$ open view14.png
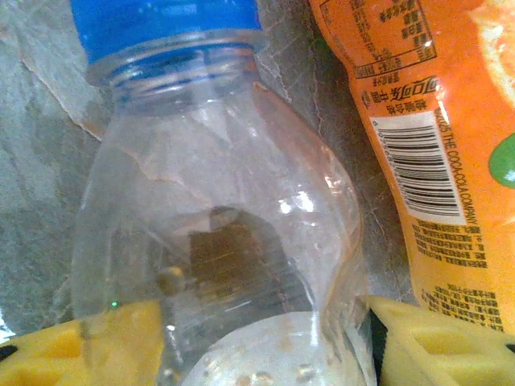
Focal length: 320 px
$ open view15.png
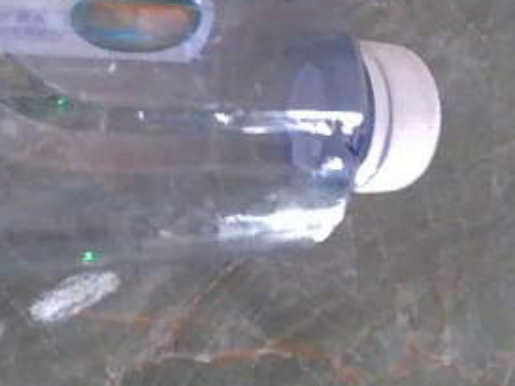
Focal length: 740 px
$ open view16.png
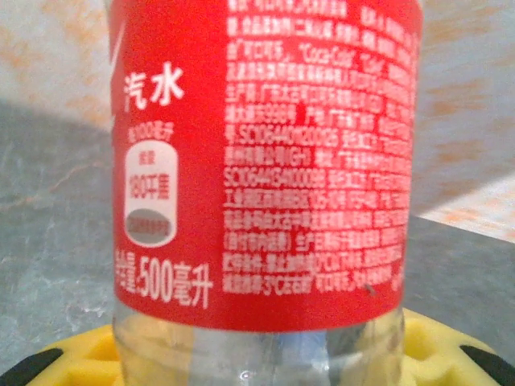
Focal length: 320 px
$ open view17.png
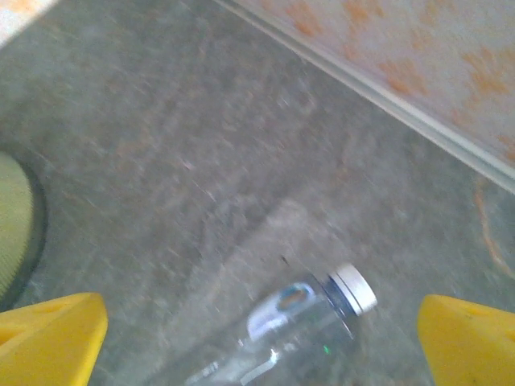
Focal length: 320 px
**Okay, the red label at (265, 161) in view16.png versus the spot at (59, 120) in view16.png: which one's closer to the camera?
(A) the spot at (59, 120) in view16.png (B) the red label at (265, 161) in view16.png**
(B) the red label at (265, 161) in view16.png

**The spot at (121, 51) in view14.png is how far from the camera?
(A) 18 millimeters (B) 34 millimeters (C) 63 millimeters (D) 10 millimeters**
(C) 63 millimeters

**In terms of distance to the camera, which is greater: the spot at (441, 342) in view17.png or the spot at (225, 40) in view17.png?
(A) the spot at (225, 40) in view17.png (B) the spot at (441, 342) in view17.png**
(A) the spot at (225, 40) in view17.png

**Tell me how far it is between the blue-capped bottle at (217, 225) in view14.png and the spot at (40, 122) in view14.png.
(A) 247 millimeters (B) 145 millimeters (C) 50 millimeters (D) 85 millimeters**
(C) 50 millimeters

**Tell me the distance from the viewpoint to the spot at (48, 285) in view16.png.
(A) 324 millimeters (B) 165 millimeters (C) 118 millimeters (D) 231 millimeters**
(A) 324 millimeters

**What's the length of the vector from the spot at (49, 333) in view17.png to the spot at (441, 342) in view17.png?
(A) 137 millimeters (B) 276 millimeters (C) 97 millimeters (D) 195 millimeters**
(C) 97 millimeters

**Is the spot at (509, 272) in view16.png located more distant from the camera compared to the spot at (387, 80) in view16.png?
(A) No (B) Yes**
(B) Yes

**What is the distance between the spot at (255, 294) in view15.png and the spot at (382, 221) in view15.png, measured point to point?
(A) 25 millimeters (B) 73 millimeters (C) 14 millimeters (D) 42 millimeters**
(D) 42 millimeters

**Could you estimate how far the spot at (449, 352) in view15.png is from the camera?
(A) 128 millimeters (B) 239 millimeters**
(B) 239 millimeters

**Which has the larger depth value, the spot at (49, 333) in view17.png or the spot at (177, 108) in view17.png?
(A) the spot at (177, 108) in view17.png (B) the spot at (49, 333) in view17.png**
(A) the spot at (177, 108) in view17.png

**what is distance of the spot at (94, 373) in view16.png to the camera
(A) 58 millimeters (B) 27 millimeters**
(A) 58 millimeters

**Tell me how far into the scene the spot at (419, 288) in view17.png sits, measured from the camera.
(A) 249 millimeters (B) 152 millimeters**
(A) 249 millimeters

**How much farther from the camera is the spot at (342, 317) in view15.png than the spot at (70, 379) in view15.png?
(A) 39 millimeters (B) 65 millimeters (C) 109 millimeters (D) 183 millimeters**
(A) 39 millimeters

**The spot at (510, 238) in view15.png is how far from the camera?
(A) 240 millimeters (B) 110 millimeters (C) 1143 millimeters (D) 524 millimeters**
(A) 240 millimeters

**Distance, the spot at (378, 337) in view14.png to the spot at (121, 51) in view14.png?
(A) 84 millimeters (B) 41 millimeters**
(A) 84 millimeters

